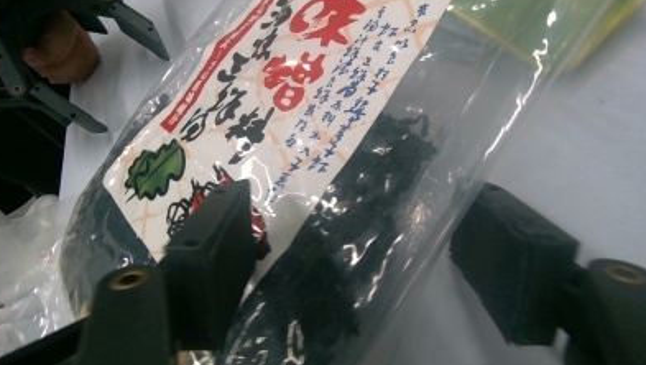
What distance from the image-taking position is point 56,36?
262mm

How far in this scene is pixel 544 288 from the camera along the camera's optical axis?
0.211 feet

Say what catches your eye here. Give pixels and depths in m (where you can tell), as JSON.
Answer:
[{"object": "yellow-green pouch", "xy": [553, 15], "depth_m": 0.108}, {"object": "seaweed bag", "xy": [321, 89]}]

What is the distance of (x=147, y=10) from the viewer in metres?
0.31

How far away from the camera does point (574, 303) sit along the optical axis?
60 mm

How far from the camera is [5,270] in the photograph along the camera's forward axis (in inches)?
10.02

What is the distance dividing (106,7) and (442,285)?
0.26 meters

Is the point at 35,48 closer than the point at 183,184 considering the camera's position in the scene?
No

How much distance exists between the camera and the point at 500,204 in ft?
0.25

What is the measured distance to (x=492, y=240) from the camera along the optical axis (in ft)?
0.24

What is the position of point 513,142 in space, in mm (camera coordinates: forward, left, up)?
(111, -59, 13)

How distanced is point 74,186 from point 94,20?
0.430 feet

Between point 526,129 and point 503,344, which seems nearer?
point 503,344

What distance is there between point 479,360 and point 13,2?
31.8cm

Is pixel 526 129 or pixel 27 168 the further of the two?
pixel 27 168

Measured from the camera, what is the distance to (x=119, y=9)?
0.23 metres

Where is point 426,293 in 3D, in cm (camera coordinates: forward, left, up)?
(9.4, -2.7, -2.9)

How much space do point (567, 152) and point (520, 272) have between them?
0.06 meters
